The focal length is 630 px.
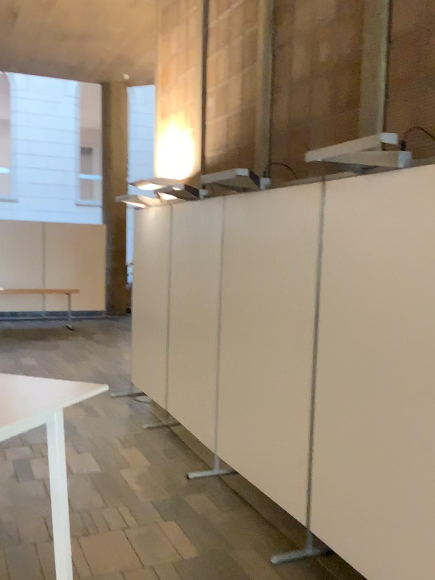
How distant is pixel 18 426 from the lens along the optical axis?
1.53 m

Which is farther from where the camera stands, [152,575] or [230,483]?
[230,483]

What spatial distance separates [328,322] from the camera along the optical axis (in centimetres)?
308

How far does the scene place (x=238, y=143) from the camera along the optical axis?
15.2ft

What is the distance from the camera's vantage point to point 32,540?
3368 mm

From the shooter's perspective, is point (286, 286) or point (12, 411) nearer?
point (12, 411)

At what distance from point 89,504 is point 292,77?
2.89 meters

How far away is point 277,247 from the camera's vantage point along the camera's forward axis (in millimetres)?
3579

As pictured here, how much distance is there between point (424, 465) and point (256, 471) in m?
1.60

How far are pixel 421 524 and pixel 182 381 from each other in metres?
2.73

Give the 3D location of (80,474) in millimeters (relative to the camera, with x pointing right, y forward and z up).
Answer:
(-922, 4277, -1246)

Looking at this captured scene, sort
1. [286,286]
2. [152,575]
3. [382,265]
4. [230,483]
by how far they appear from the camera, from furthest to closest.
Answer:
[230,483], [286,286], [152,575], [382,265]

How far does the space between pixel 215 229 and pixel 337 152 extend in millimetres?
1994

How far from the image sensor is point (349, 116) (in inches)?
132

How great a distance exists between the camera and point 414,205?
2.49m

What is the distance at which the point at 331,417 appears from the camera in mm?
3050

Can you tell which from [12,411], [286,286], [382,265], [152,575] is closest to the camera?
[12,411]

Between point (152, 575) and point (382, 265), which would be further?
point (152, 575)

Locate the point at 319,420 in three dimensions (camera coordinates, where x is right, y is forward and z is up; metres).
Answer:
(0.51, 3.15, -0.66)

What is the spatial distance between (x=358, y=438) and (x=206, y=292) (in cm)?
191

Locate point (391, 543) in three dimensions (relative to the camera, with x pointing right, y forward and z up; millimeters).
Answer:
(729, 2609, -1062)

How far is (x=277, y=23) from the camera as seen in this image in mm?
4086

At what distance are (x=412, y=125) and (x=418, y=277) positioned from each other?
0.82m
